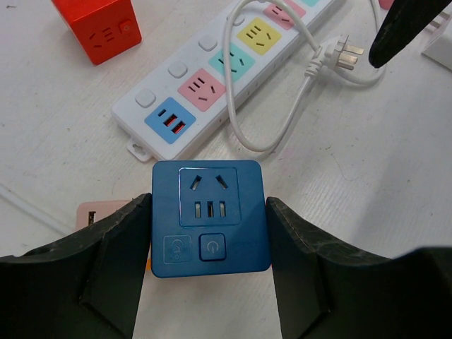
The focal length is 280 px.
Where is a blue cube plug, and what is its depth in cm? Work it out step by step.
Position in the image: (209, 219)
Opposite edges: (152, 219), (265, 219)
Apparent span = 265 - 152 = 113 px
Real span ≈ 5.7 cm
Depth = focal length * real span / apparent span = 280 * 5.7 / 113 = 14.1 cm
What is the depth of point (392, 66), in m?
0.312
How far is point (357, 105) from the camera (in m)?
0.297
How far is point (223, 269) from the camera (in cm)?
13.3
